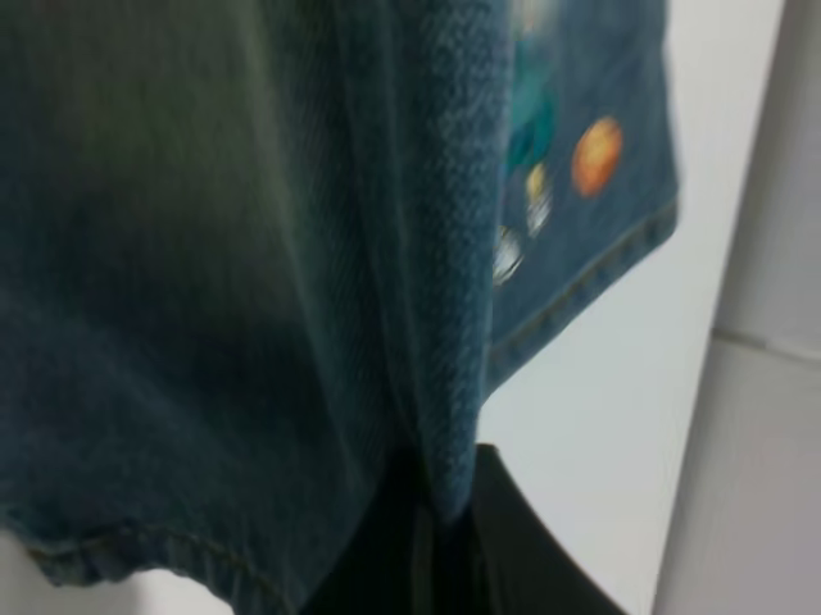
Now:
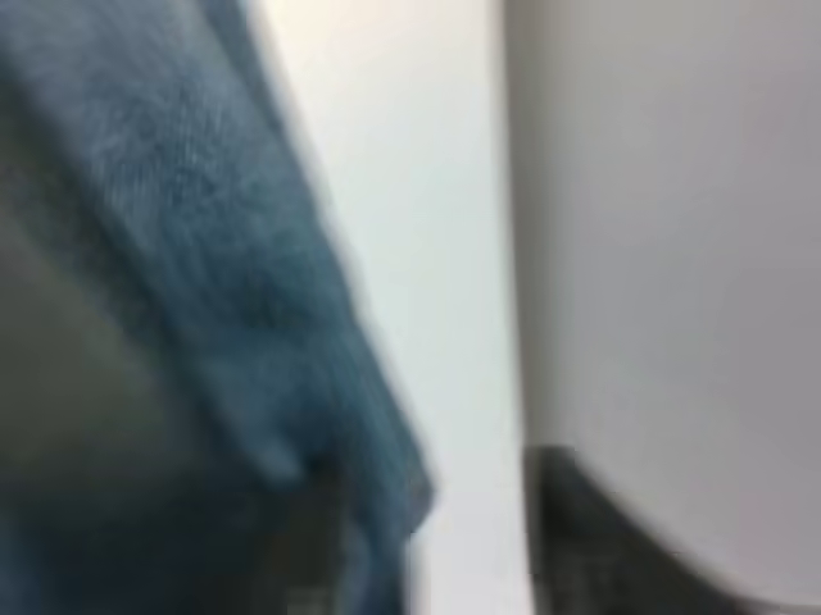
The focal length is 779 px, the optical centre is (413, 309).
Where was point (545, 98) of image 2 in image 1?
out of view
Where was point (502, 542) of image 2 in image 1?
[687, 273]
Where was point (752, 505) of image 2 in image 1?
out of view
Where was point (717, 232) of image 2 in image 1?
out of view
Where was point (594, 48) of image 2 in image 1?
out of view
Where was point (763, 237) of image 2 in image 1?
out of view
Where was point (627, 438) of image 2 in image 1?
out of view
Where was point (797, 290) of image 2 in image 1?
out of view
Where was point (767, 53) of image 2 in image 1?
out of view
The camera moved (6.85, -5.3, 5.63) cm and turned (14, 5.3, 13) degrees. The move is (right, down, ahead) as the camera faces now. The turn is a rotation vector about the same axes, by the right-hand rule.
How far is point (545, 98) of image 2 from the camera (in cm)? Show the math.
In image 1: out of view, so can't triangulate
Depth by eye ≈ 39.7 cm
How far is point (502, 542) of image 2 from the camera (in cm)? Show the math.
In image 1: (687, 273)
Lens distortion: small
Without the rotation = (687, 273) rotated by (-14, -5.3, -13) degrees = (617, 410)
Shift in y = 410 − 542 = -132 px
Pixels from centre = 410 − 309 = 101 px
Depth = (focal length × move down − pixels from centre × move ahead) / shift = (779 × (-5.3) − 101 × 5.63) / (-132) = (-4128.7 − 568.63) / (-132) = -4697.33 / (-132) = 35.6 cm
